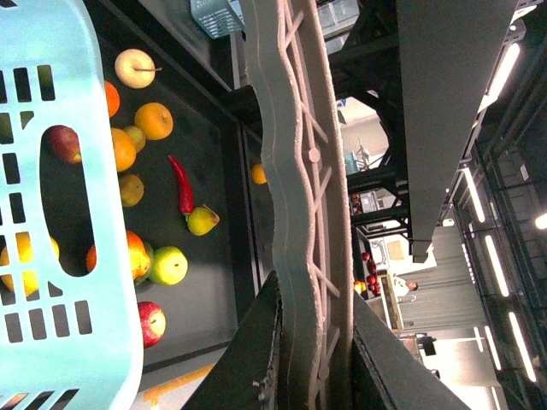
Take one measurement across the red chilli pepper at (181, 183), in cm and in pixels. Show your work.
Actual span ≈ 13.8 cm
Edge pixels: (176, 160), (188, 214)
Span in pixels = √((188 − 176)² + (214 − 160)²) = 55 px
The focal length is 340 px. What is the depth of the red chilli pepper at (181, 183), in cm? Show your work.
Depth = focal length × actual span / span in pixels = 340 × 13.8 / 55 = 85.3 cm
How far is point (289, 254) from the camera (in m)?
0.070
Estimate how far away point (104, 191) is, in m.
0.237
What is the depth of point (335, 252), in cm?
7.5
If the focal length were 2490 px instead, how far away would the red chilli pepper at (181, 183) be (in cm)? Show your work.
Depth = focal length × actual span / span in pixels = 2490 × 13.8 / 55 = 624.8 cm
